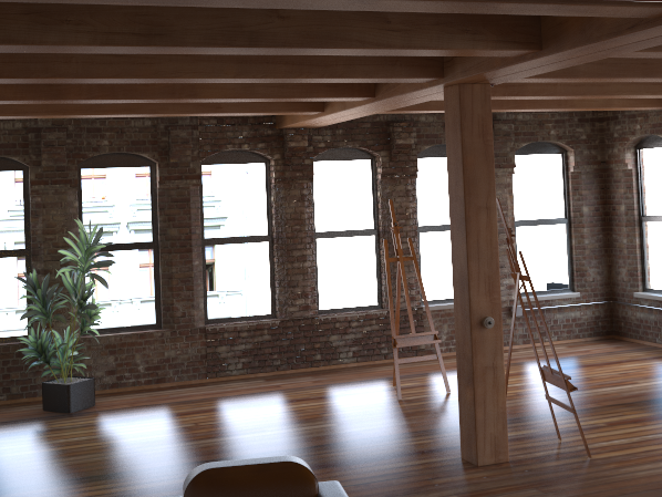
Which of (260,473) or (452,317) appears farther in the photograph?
(452,317)

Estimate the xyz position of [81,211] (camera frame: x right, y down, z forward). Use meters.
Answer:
(-2.99, -0.44, 11.78)

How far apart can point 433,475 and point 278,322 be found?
4918mm

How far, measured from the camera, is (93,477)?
27.0ft

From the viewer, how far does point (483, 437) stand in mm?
8042

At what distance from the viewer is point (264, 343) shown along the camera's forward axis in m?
12.4

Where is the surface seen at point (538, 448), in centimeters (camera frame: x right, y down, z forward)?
(176, 169, 849)

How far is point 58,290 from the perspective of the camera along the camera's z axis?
1077 cm

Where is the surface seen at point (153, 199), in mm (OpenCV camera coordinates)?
(-2180, -601, 12040)

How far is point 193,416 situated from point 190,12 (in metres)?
5.65

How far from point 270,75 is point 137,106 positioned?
2.98m

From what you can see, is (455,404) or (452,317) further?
(452,317)

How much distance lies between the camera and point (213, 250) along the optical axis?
1233 cm

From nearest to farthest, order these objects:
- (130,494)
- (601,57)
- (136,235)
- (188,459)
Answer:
(601,57)
(130,494)
(188,459)
(136,235)

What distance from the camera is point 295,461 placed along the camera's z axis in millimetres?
5700

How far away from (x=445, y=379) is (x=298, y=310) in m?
2.42

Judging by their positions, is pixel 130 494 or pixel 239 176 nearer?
pixel 130 494

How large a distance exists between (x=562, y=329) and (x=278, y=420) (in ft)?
17.9

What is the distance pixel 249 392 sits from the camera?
11455mm

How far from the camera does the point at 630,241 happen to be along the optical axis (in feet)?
44.9

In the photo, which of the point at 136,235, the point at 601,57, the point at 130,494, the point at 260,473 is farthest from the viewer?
the point at 136,235

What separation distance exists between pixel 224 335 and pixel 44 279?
248cm

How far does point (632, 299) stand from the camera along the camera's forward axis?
45.0 ft
